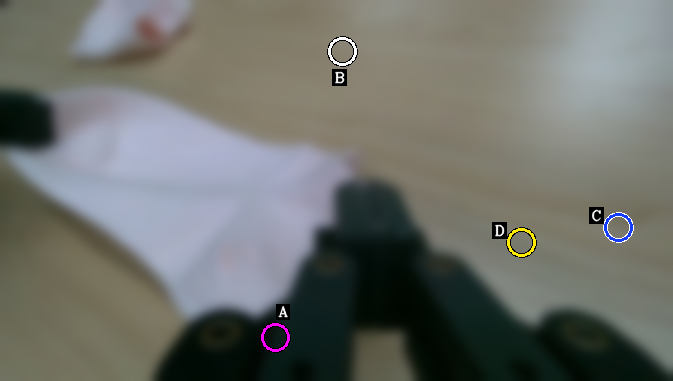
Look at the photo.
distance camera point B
Looks like 0.220 meters.
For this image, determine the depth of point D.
Point D sits about 0.134 meters away.
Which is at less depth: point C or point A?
The nearer one is point A.
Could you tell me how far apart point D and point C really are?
Around 0.035 meters, point to point.
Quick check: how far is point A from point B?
approx 0.201 meters
